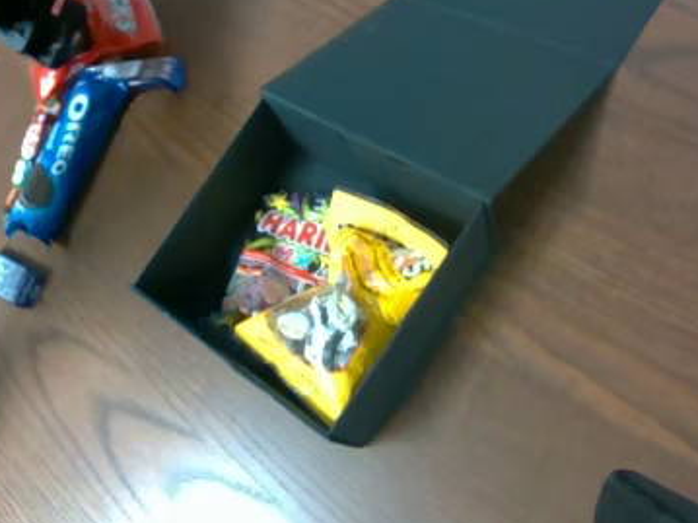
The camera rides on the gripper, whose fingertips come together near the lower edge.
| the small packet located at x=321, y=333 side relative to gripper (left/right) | Right |
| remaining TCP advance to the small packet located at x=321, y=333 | 30.2 centimetres |
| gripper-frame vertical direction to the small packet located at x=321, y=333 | Down |
